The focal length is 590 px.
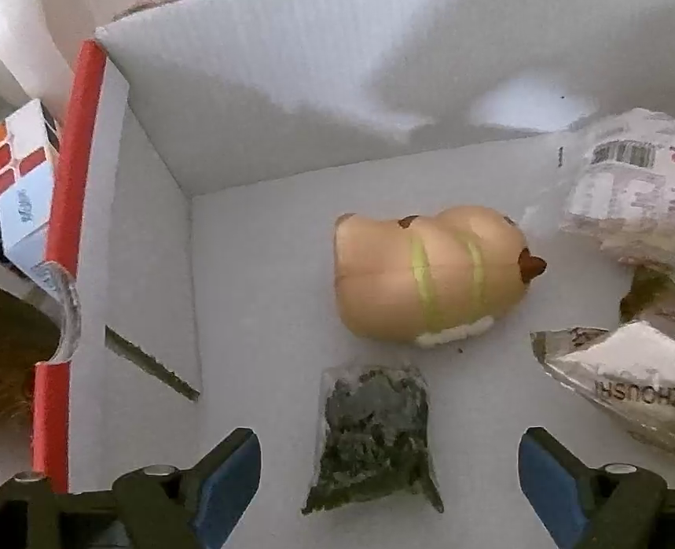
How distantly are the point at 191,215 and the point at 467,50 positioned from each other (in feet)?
0.475

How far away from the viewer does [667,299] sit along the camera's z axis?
192 millimetres

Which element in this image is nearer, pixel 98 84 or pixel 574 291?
pixel 98 84

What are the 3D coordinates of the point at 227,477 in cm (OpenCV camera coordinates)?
(-2.2, 4.0, 11.1)

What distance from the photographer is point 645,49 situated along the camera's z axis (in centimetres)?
21.4

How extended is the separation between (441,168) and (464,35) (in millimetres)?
71

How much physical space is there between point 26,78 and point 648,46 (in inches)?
11.31

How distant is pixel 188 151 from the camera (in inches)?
9.76

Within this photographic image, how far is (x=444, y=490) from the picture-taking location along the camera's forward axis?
20.6 centimetres

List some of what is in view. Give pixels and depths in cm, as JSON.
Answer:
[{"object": "plush toy", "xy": [431, 268], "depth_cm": 19.4}, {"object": "white box", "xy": [144, 184], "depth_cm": 22.0}]

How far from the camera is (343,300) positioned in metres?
0.203

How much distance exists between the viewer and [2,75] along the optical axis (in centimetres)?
25.7

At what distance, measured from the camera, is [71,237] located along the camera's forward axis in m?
0.154

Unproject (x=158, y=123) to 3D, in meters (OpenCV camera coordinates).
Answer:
(-0.074, -0.062, 0.229)

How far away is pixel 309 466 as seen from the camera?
21.8 cm

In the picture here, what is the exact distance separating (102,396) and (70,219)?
5.0 centimetres

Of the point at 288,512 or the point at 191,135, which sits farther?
the point at 191,135
